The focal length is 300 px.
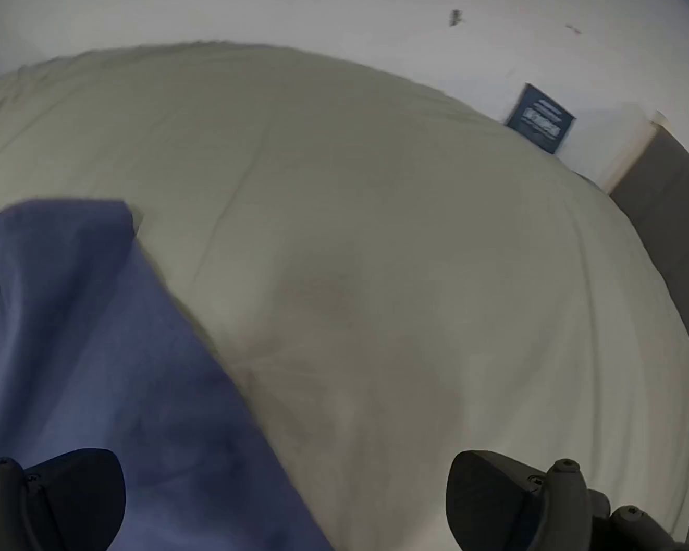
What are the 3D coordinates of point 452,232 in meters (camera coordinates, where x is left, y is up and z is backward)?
(-0.083, 0.034, -0.220)

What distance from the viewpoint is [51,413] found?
0.246ft

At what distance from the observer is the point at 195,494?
0.269ft

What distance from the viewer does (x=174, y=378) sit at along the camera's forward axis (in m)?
0.106

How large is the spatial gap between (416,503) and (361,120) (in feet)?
1.099

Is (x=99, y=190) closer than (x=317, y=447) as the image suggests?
No

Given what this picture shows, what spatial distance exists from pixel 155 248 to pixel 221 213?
0.046 meters

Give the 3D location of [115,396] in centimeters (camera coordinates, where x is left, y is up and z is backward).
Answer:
(9.7, -5.0, -9.2)

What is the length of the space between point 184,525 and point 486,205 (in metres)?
0.318

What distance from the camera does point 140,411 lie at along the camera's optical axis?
0.093 meters

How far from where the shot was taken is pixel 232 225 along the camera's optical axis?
165 mm

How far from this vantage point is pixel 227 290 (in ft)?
0.458

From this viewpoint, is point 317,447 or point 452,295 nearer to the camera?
point 317,447

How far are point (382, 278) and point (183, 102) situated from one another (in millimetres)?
279

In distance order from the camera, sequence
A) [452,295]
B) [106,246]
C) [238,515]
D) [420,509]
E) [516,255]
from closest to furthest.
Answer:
[238,515], [420,509], [106,246], [452,295], [516,255]

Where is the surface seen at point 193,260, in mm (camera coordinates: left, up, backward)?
(80, 10, -144)

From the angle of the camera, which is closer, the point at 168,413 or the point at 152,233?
the point at 168,413

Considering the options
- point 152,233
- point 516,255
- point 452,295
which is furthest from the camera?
point 516,255

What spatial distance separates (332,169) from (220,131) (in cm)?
10.5

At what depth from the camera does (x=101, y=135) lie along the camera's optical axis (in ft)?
0.636

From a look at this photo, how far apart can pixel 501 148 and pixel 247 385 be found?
482 millimetres

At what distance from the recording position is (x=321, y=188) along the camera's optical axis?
206mm

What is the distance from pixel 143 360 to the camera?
105 mm
